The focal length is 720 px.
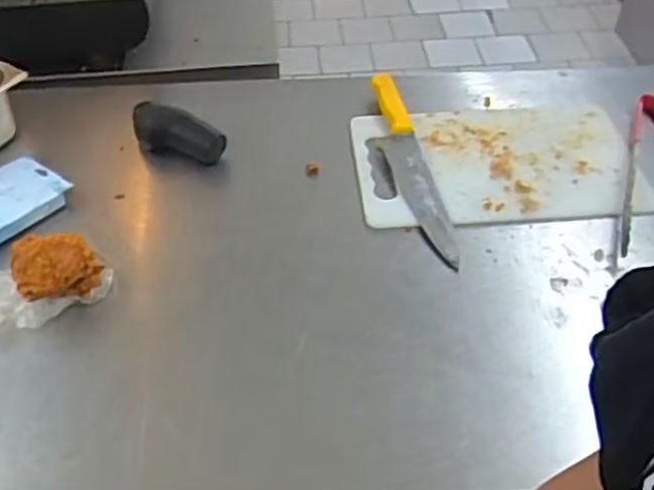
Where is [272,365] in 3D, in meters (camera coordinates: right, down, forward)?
(-0.058, 0.130, 0.773)

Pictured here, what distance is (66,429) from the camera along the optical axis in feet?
2.31

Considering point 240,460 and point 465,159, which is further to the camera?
point 465,159

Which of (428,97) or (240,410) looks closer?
(240,410)

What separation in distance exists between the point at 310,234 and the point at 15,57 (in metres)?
0.59

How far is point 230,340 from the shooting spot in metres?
0.80

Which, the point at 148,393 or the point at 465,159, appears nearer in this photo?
the point at 148,393

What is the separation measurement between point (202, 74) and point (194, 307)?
1.583 ft

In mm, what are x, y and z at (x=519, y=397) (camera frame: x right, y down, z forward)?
(193, 153, 740)

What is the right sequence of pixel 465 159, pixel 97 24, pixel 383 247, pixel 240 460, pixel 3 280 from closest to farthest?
pixel 240 460 → pixel 3 280 → pixel 383 247 → pixel 465 159 → pixel 97 24

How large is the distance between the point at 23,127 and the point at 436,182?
23.54 inches

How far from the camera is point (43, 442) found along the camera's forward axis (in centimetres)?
69.6

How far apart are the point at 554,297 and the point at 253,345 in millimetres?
344

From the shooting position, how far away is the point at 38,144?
1011 mm

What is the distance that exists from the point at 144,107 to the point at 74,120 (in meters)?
0.14

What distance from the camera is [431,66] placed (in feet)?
9.31

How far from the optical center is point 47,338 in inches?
30.95

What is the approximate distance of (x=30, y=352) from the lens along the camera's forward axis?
778mm

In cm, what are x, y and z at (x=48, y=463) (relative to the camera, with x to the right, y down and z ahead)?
(-26.6, 20.9, 67.8)

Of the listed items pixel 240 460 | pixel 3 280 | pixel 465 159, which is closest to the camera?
pixel 240 460

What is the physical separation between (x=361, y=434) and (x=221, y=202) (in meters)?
0.40

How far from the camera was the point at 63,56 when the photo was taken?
1138 millimetres

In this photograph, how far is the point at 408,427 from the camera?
71.3cm
